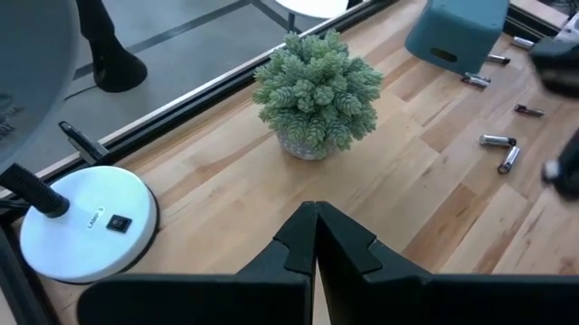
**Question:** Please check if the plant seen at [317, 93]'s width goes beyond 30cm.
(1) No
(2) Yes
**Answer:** 1

